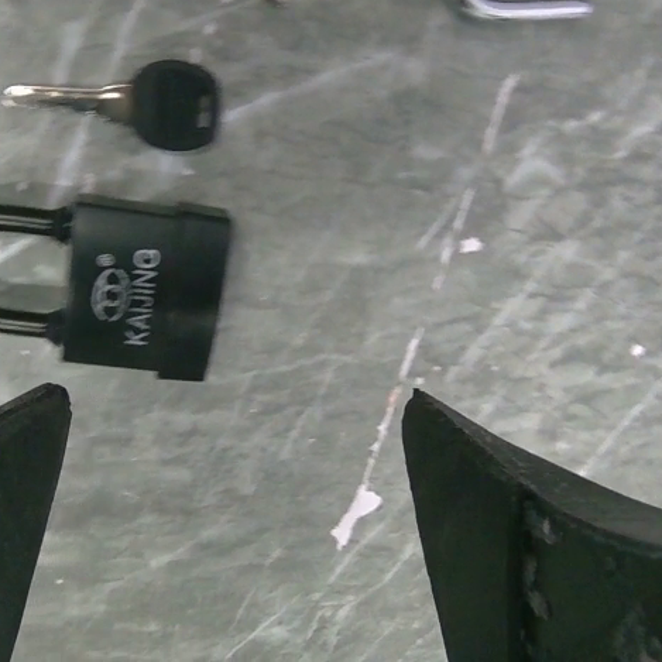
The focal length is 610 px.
the small metal key at pixel 167,103 horizontal offset from tool tip: Left 2.3 centimetres.
the black KAIJING padlock at pixel 139,316 horizontal side vs hand: Left.
the black KAIJING padlock at pixel 139,316 offset from the jaw tips along pointing direction: 4.0 centimetres.
